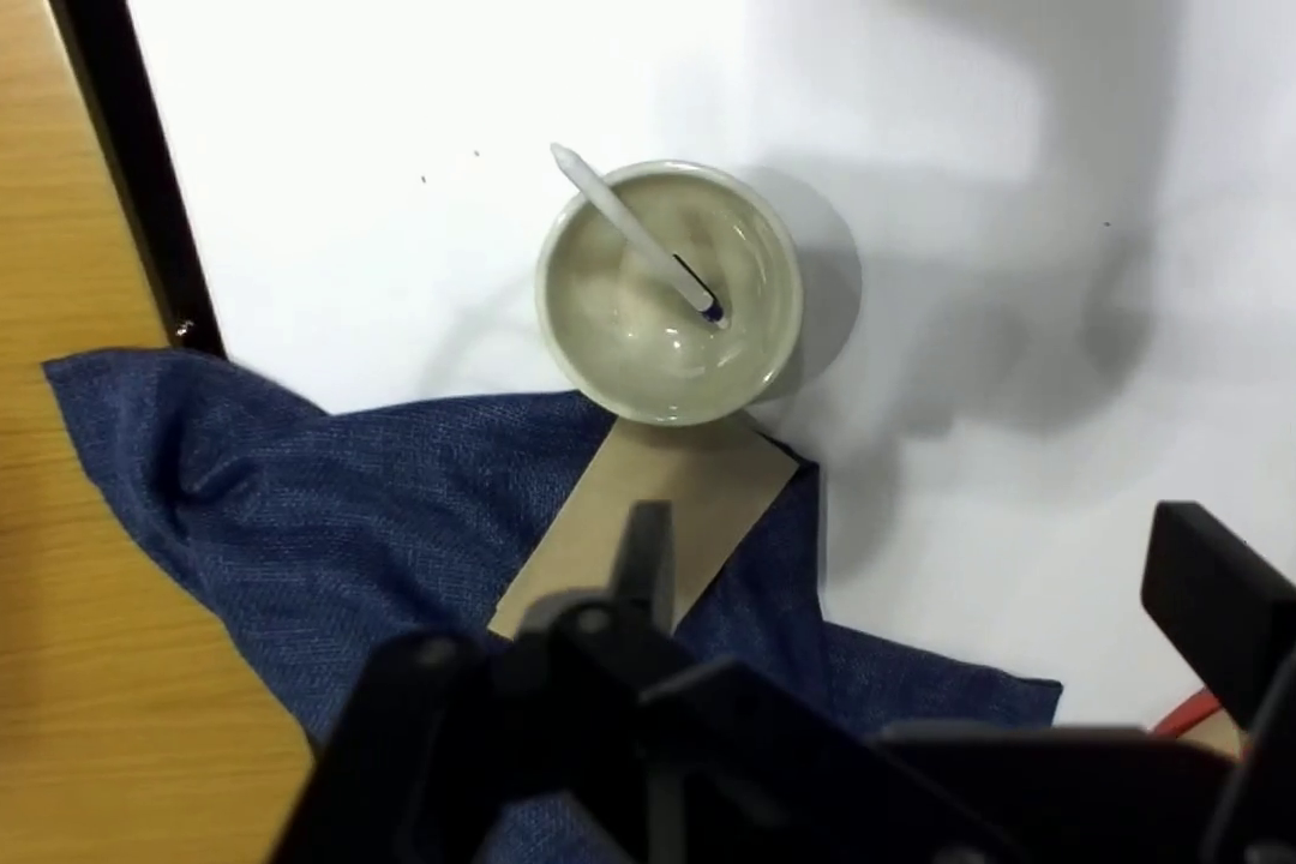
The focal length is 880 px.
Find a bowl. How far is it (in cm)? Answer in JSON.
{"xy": [667, 370], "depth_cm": 48.6}
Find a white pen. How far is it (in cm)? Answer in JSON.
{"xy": [582, 175], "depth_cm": 38.9}
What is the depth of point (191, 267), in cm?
47.2
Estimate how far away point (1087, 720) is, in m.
0.606
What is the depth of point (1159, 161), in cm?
46.3
